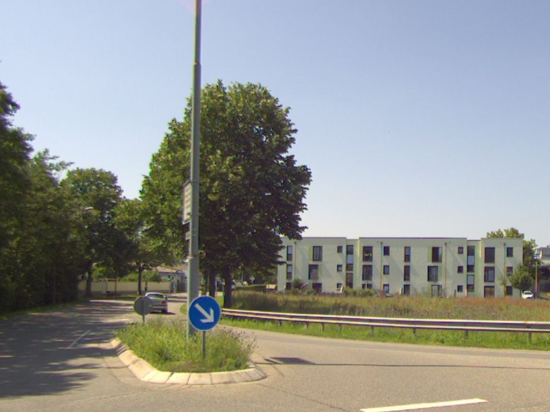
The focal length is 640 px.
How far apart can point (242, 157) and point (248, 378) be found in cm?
3159

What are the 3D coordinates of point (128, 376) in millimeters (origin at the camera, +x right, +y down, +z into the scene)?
(-2309, 2660, 10561)

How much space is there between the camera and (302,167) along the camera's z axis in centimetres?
4113

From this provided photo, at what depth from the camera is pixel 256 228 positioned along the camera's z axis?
39.6m

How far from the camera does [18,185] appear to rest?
32.8 metres

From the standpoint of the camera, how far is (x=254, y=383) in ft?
31.4

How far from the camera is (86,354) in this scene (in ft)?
46.4

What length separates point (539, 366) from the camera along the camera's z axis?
36.1 ft

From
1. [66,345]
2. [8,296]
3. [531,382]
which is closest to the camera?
[531,382]

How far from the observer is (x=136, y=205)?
126 ft

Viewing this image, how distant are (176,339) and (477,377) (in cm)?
620

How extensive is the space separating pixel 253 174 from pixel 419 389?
98.1 ft

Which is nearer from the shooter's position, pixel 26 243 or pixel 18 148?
pixel 18 148

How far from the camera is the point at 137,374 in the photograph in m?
10.6

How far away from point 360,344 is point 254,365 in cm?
555

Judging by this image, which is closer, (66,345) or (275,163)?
(66,345)

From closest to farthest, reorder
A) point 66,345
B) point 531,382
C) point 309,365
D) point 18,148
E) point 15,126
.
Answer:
point 531,382
point 309,365
point 66,345
point 18,148
point 15,126

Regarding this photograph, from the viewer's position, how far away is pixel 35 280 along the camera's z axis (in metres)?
50.0

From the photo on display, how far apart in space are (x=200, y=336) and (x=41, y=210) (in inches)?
1251

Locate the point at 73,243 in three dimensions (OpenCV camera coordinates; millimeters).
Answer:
(-17965, 3486, 61899)

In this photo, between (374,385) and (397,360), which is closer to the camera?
(374,385)

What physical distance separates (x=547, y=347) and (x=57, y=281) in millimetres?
48163

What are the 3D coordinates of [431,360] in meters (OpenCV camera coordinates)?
(3.14, 2.98, 12.32)
